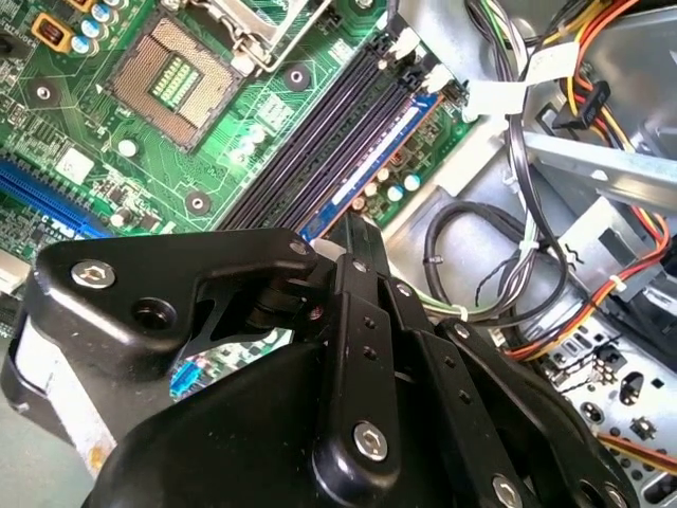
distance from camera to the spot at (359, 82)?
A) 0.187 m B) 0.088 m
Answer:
A) 0.187 m
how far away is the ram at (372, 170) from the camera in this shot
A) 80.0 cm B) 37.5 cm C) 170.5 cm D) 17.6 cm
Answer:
D) 17.6 cm
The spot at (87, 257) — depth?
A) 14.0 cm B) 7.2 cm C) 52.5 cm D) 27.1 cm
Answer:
B) 7.2 cm
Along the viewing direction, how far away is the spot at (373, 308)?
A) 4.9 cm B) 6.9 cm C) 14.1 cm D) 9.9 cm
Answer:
D) 9.9 cm
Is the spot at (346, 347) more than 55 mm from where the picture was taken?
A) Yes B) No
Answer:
A) Yes
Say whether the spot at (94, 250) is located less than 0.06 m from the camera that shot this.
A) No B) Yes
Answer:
A) No
